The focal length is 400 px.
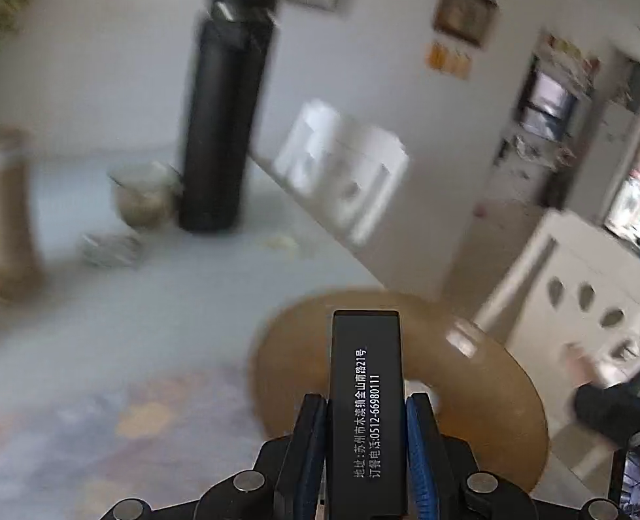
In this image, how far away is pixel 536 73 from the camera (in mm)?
3315

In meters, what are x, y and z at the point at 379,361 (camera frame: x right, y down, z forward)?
(0.018, 0.031, 0.119)

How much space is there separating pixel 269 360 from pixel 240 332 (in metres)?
0.117

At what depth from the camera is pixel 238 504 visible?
0.218 feet

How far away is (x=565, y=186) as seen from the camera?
428.0 centimetres

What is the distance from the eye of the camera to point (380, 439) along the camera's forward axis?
0.328ft

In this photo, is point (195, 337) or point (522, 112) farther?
point (522, 112)

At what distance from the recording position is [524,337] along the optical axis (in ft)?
2.191

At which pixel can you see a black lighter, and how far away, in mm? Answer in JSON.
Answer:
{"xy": [365, 388], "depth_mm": 112}

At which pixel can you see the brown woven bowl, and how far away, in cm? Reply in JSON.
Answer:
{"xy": [505, 408], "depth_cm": 34.2}

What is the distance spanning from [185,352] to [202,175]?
10.46 inches

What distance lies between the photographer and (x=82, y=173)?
2.353ft

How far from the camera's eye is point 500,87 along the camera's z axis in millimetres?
1362

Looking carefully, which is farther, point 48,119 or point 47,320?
point 48,119

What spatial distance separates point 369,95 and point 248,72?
0.747 m

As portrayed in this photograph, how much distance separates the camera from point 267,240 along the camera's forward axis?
24.46 inches

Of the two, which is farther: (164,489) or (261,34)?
(261,34)

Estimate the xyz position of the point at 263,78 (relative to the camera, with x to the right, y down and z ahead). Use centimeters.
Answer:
(-7.9, -24.0, 49.1)

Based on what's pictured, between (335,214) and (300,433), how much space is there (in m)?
0.739
